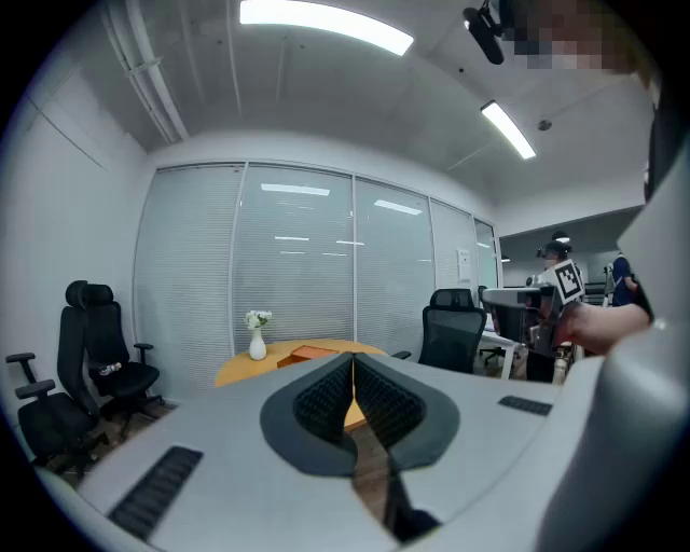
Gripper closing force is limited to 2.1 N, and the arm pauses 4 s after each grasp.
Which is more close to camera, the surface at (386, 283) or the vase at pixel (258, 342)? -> the vase at pixel (258, 342)
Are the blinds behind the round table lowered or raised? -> Lowered.
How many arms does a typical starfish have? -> Five arms.
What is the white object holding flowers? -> A vase.
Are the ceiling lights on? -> Yes, they are on.
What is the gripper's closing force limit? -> The closing force is limited to 2.1 N.
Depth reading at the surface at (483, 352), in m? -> 2.2 m
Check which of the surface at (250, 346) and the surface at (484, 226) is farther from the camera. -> the surface at (484, 226)
